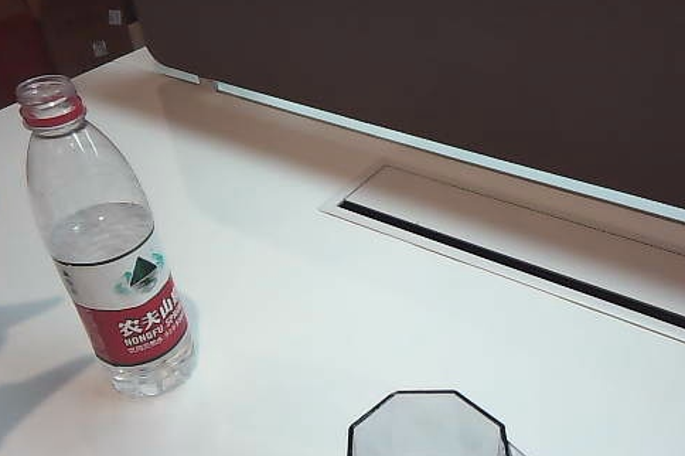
i need the depth for the bottle
A rough figure will do. Approx. 0.37 meters.
What does the bottle measure lengthwise? A rough figure will do. Approx. 0.22 meters.
